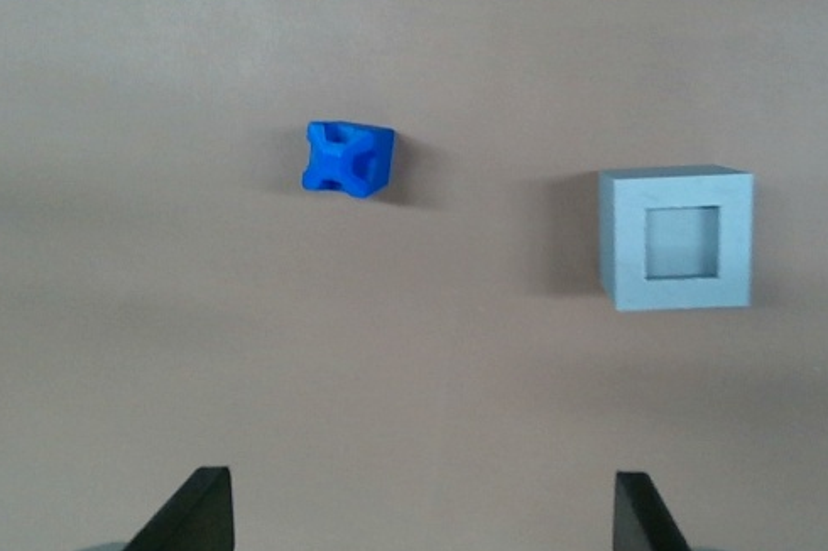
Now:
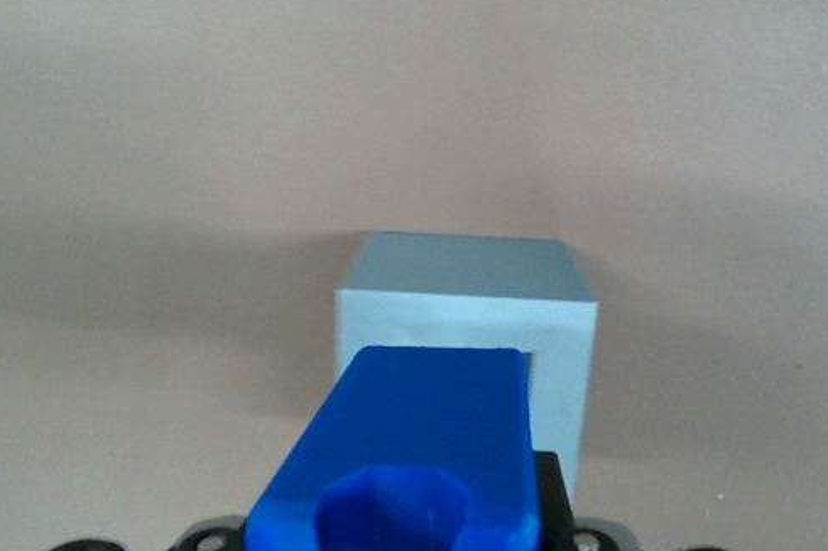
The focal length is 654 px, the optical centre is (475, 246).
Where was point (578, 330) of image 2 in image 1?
[744, 189]
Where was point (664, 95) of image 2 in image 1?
[768, 69]
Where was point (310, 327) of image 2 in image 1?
[566, 233]
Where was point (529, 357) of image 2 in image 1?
[718, 209]
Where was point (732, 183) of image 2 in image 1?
[816, 117]
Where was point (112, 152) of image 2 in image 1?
[452, 139]
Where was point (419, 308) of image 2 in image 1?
[657, 186]
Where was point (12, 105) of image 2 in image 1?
[399, 118]
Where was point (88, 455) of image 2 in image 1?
[433, 330]
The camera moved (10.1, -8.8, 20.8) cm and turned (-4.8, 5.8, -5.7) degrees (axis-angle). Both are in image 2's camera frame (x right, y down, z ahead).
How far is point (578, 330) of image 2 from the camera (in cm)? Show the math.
Match in image 1: (744, 189)
Lens distortion: small
Corrected for the turn = (744, 189) rotated by (4.8, -5.8, 5.7) degrees = (678, 160)
Shift in y = 160 - 330 = -170 px
Pixels from centre = 160 - 246 = -86 px
Depth = (focal length · move down - pixels from centre · move ahead) / shift = (654 · (-8.8) - (-86) · 20.8) / (-170) = (-5755.2 - (-1788.8)) / (-170) = -3966.4 / (-170) = 23.3 cm
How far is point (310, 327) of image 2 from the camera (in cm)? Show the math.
Match in image 1: (566, 233)
Lens distortion: small
Corrected for the turn = (566, 233) rotated by (4.8, -5.8, 5.7) degrees = (503, 184)
Shift in x = 503 - 310 = 193 px
Pixels from centre = 503 - 475 = 28 px
Depth = (focal length · move right - pixels from centre · move ahead) / shift = (654 · 10.1 - 28 · 20.8) / 193 = (6605.4 - 582.4) / 193 = 6023 / 193 = 31.2 cm
